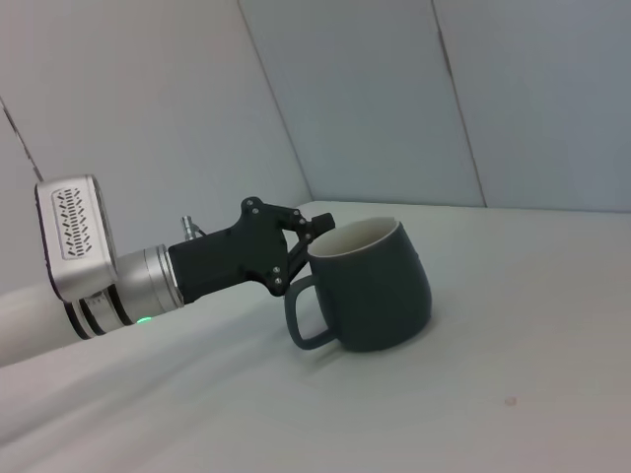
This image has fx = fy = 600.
Point 166,274 or point 211,30: which one is farther away from the camera?
Point 211,30
How much farther from the camera is point 164,66 than point 576,153? A rough figure will do.
About 31 cm
Depth-wise, point 252,417 or point 313,16: which comes first?
Point 252,417
How far off is point 313,16 from point 193,439? A rough figure will do.
About 57 cm
